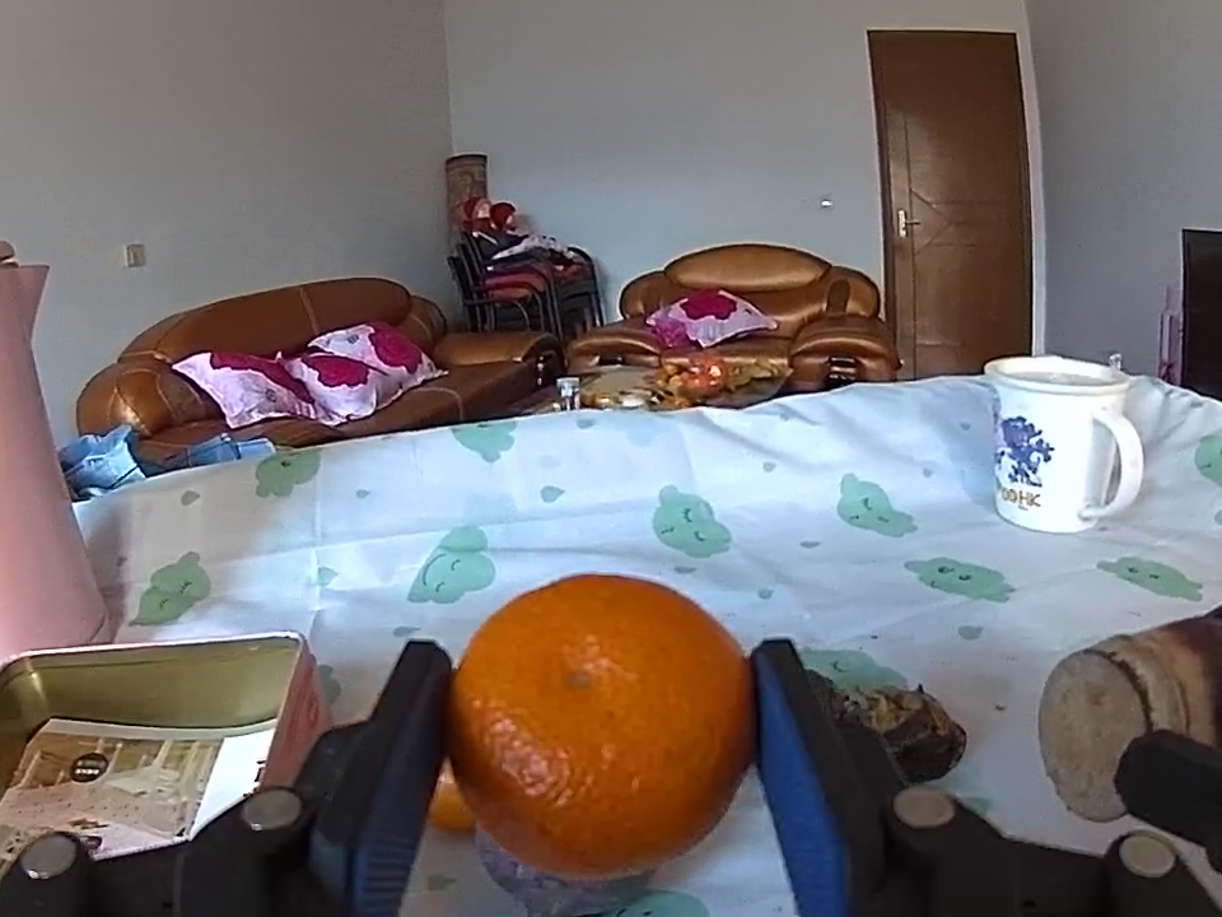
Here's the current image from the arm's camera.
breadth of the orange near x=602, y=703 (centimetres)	4.2
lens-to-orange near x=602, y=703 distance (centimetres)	9.8
